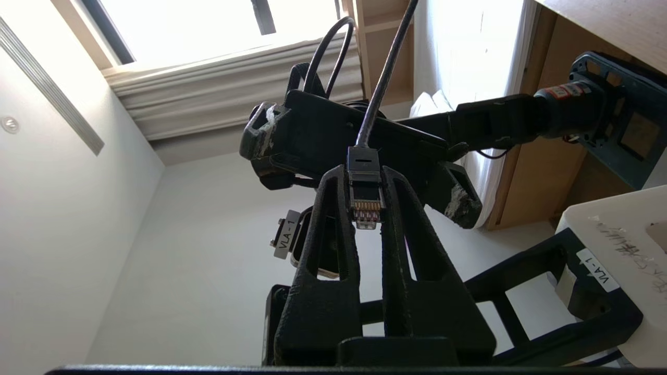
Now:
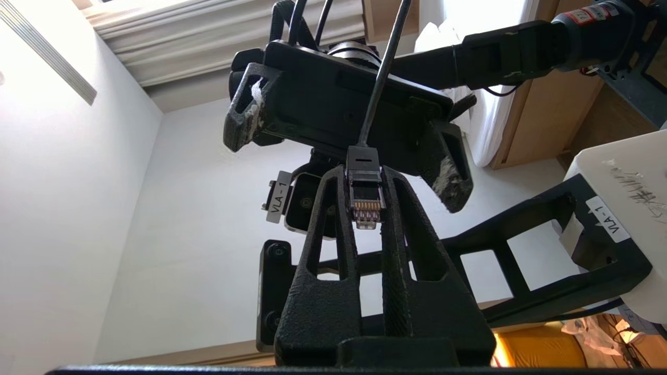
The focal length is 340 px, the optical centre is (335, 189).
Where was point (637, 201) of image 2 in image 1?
[623, 254]
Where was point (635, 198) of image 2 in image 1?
[621, 251]
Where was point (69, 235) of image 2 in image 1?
[55, 285]
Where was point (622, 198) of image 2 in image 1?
[610, 250]
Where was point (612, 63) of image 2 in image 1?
[590, 132]
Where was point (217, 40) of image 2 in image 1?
[224, 101]
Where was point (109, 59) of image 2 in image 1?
[120, 114]
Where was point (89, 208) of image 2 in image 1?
[80, 257]
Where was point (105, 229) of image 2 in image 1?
[93, 280]
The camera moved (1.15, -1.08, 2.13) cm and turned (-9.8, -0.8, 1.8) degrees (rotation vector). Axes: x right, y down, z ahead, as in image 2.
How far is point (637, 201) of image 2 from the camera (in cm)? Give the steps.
In image 1: (623, 254)
Lens distortion: small
Corrected for the turn = (623, 254) rotated by (9.8, 0.8, -1.8) degrees = (628, 186)
Parallax in y = 186 − 201 = -15 px
Pixels from centre = 186 − 189 = -3 px
Depth = (focal length × move down − pixels from centre × move ahead) ÷ parallax = (340 × (-1.08) − (-3) × 2.13) ÷ (-15) = (-367.2 − (-6.39)) ÷ (-15) = -360.81 ÷ (-15) = 24.1 cm
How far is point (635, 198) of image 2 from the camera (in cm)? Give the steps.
In image 1: (621, 251)
Lens distortion: small
Corrected for the turn = (621, 251) rotated by (9.8, 0.8, -1.8) degrees = (626, 184)
Parallax in y = 184 − 198 = -14 px
Pixels from centre = 184 − 189 = -5 px
Depth = (focal length × move down − pixels from centre × move ahead) ÷ parallax = (340 × (-1.08) − (-5) × 2.13) ÷ (-14) = (-367.2 − (-10.65)) ÷ (-14) = -356.55 ÷ (-14) = 25.5 cm
